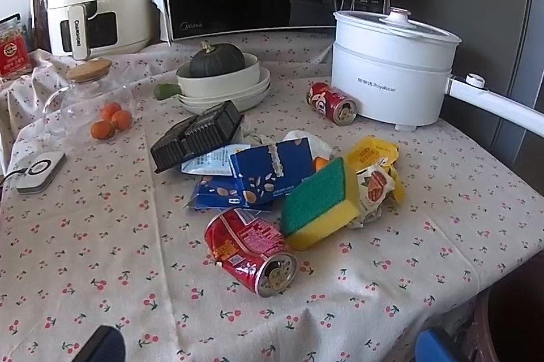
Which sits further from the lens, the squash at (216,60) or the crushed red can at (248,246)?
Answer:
the squash
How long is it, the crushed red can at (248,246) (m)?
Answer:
Around 0.093 metres long.
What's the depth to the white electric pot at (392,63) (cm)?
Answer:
Around 47.5 centimetres.
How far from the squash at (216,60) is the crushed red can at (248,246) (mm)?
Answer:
My estimate is 382 millimetres.
